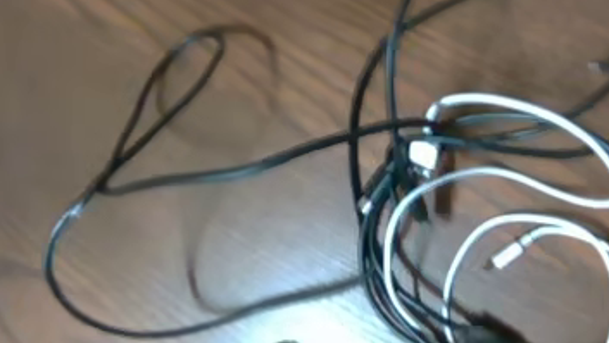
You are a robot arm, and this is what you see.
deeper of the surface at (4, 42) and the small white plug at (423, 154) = surface at (4, 42)
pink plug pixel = not in frame
